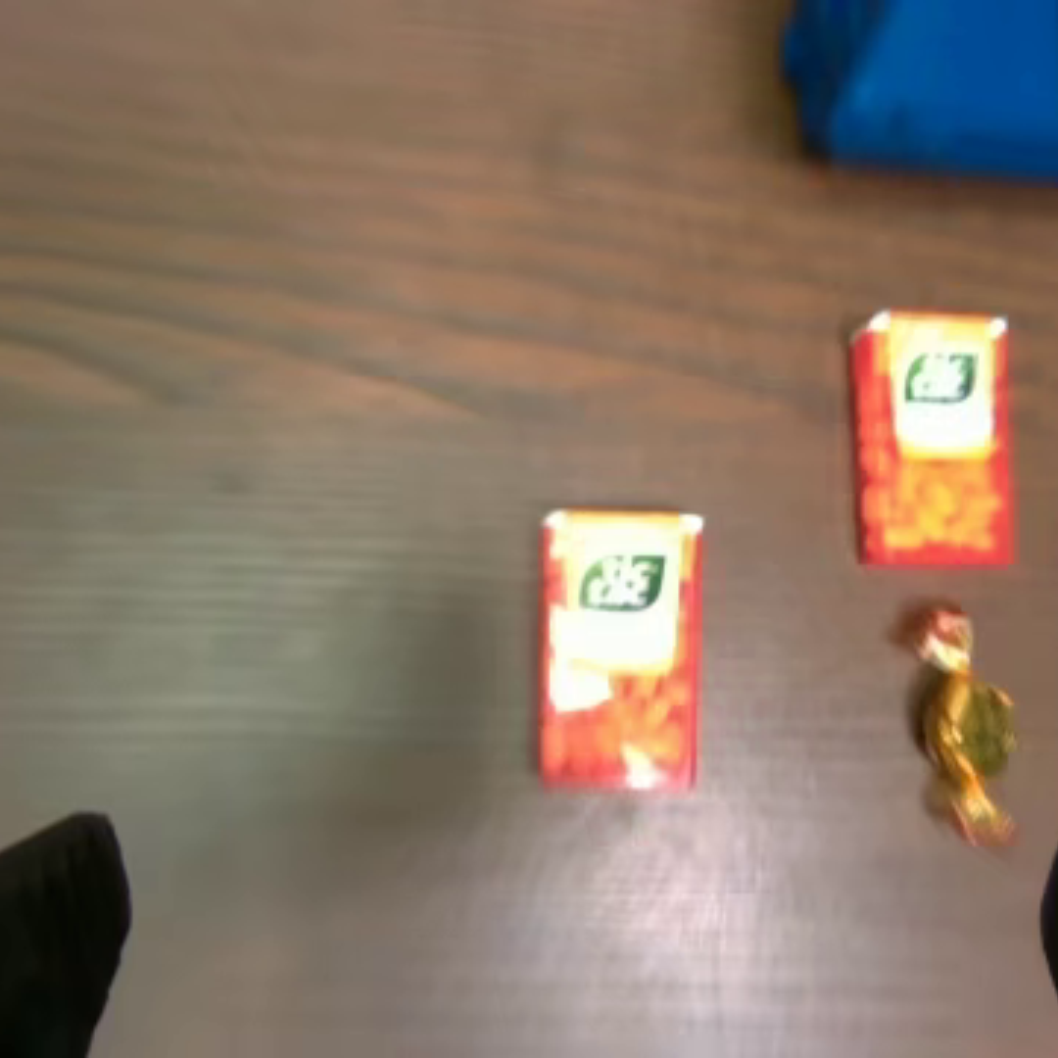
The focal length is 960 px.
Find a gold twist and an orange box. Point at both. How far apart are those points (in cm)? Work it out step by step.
Gold twist: at (959, 721), depth ~ 23.2 cm
Orange box: at (621, 648), depth ~ 22.0 cm
Offset in the image plane ~ 8.6 cm
Depth offset = 23.2 - 22.0 = 1.2 cm
Distance = sqrt(offset in the image plane**2 + depth offset**2) = sqrt(8.6**2 + 1.2**2) = 8.7 cm
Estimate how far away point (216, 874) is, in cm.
21.6
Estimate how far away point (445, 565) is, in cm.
23.2
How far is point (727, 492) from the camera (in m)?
0.24
